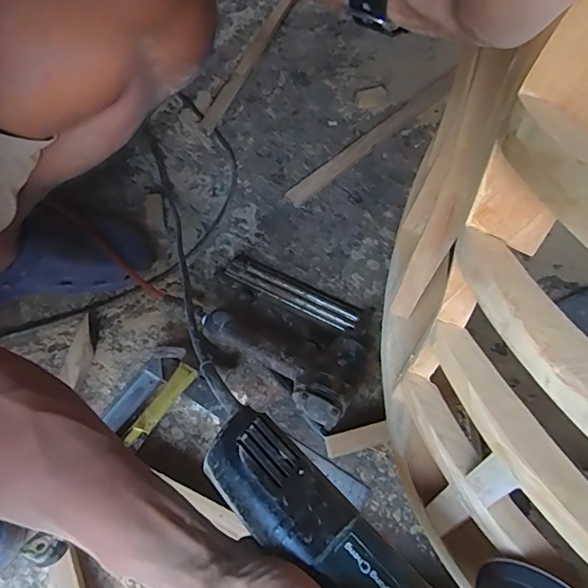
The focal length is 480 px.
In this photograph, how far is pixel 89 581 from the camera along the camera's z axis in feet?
1.51

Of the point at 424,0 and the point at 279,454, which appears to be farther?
the point at 279,454

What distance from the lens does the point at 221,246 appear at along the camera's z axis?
0.68m

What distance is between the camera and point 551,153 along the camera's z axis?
0.586 feet

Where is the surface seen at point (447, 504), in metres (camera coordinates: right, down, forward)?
(0.114, 0.157, 0.356)

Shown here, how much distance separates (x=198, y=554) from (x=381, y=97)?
79.9cm

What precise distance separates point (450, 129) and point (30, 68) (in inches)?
12.33

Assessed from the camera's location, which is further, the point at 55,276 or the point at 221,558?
the point at 55,276

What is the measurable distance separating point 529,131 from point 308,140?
0.65 m

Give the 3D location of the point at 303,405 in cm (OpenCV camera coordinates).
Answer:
(1.1, 12.4, 53.0)

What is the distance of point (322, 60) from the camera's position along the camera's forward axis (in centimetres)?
92.5

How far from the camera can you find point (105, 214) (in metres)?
0.67

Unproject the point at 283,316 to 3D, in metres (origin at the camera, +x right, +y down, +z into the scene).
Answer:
(-0.014, 0.029, 0.626)

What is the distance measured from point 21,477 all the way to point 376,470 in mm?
366

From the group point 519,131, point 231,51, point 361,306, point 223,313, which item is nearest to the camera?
point 519,131

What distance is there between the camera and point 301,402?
0.53m

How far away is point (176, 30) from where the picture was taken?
0.34 meters

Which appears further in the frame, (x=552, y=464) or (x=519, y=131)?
(x=552, y=464)

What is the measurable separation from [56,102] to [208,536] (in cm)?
31.6

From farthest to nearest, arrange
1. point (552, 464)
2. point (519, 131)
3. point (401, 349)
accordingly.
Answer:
point (401, 349)
point (552, 464)
point (519, 131)

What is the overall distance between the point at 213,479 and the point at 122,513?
0.197 feet

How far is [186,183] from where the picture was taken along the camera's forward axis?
739mm

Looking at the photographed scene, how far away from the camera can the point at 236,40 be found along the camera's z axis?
0.94m
